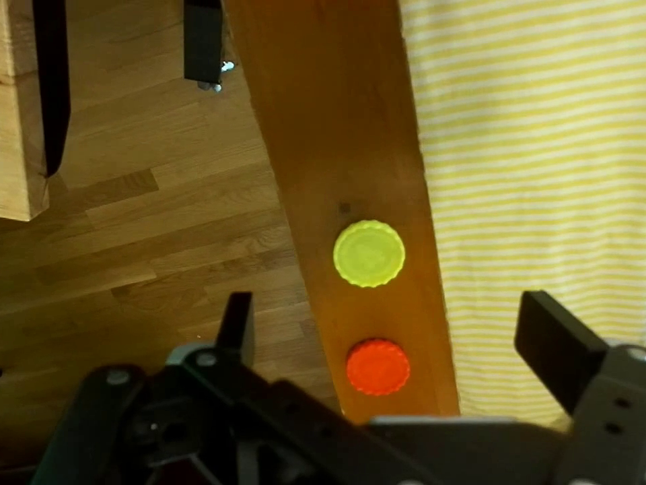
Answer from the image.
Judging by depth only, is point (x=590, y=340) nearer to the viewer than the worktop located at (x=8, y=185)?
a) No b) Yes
b)

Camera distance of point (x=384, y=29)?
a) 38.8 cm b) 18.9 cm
b)

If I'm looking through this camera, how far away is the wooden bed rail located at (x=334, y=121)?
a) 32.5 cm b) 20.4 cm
b)

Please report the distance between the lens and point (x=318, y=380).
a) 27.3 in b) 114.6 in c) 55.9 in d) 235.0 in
c)

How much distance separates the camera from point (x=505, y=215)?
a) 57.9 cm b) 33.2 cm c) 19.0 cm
b)

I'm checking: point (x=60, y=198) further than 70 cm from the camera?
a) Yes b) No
a)

